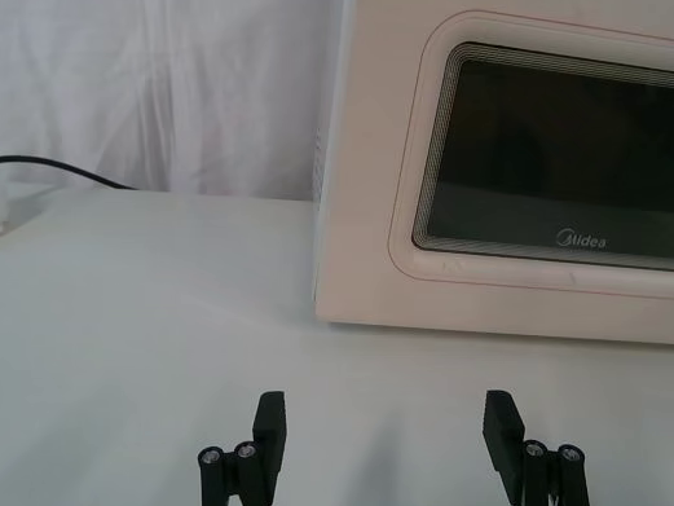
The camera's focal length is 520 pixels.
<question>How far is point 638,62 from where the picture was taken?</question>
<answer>0.269 meters</answer>
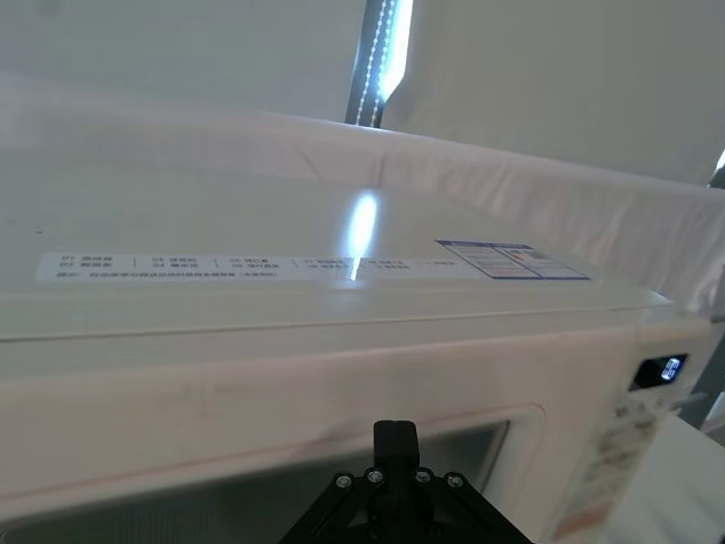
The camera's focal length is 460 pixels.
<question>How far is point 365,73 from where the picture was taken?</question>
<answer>0.725 meters</answer>
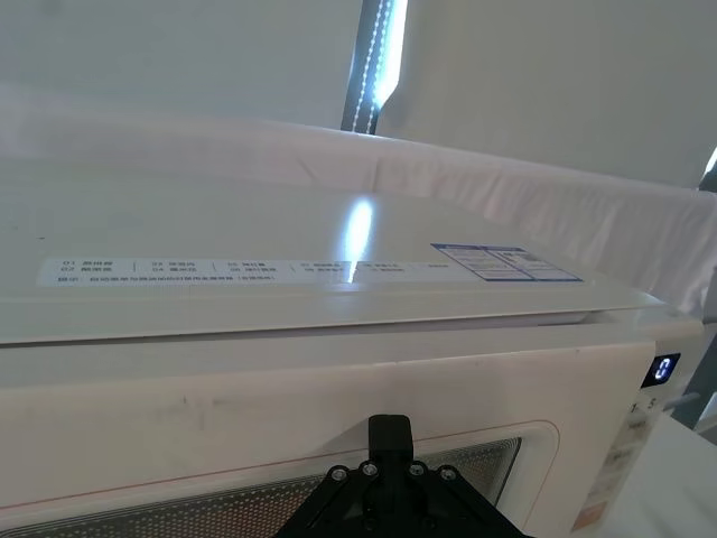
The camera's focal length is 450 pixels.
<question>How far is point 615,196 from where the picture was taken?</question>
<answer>0.801 meters</answer>
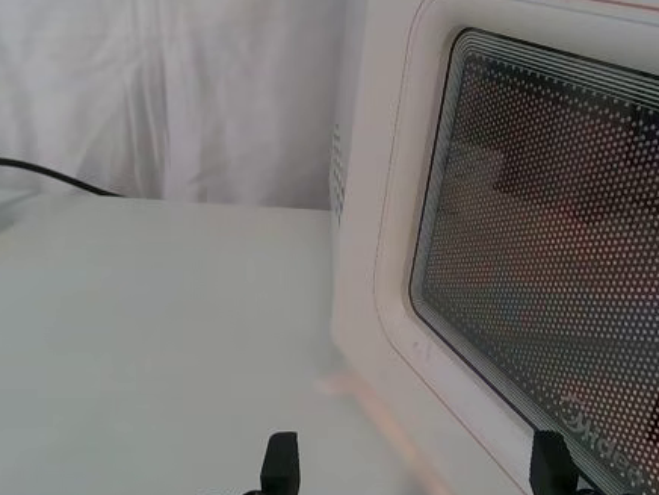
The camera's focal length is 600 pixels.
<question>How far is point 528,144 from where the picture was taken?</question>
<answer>0.223 meters</answer>
